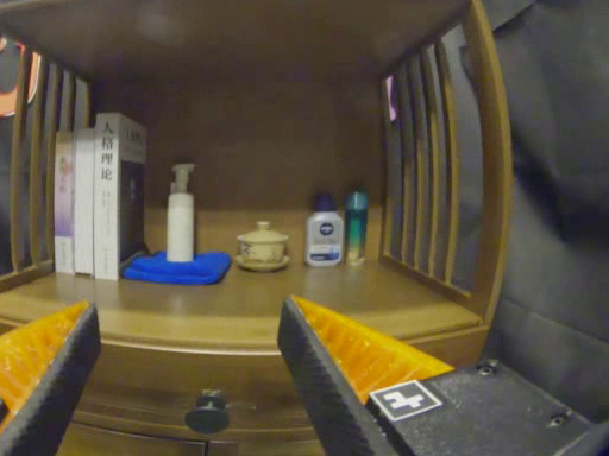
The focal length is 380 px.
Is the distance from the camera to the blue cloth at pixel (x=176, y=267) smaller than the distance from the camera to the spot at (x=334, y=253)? yes
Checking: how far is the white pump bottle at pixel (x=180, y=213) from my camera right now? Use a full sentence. The distance from the camera to the white pump bottle at pixel (x=180, y=213) is 59.5 cm.
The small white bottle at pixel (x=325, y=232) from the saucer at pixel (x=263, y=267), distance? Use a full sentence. The saucer at pixel (x=263, y=267) lies at a distance from the small white bottle at pixel (x=325, y=232) of about 12.2 cm.
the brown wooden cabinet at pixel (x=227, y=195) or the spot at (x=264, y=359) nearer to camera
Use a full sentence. Comparing the brown wooden cabinet at pixel (x=227, y=195) with the spot at (x=264, y=359), the nearer to the camera is the spot at (x=264, y=359).
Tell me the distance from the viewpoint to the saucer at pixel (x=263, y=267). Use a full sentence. Seen from the camera, the saucer at pixel (x=263, y=267) lies at a depth of 59.5 cm.
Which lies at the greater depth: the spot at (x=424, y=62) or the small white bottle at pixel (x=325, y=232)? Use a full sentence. For the spot at (x=424, y=62) versus the small white bottle at pixel (x=325, y=232), the deeper object is the small white bottle at pixel (x=325, y=232).
